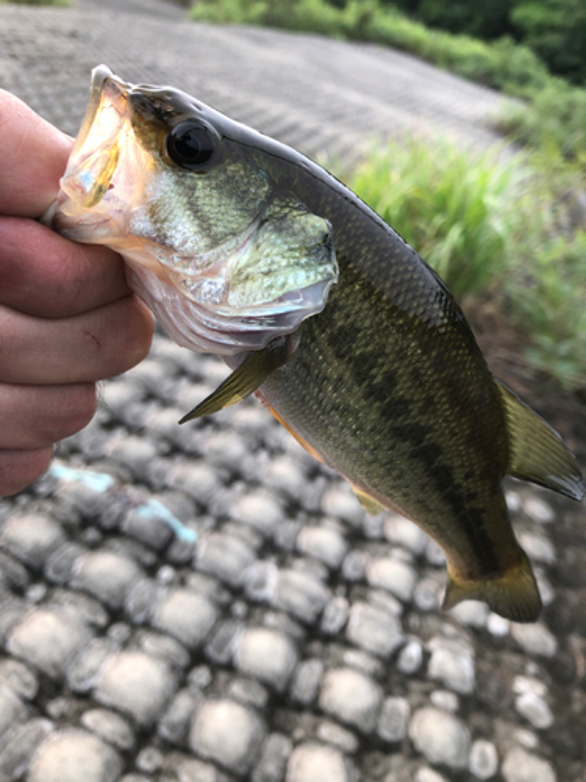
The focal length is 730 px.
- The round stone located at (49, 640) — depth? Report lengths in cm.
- About 96.9 cm
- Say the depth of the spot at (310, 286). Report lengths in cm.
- About 65.3 cm
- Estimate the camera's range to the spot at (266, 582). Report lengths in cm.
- About 116.7 cm
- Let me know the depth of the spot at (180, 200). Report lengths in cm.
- About 62.9 cm
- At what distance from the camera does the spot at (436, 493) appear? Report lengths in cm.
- About 78.2 cm
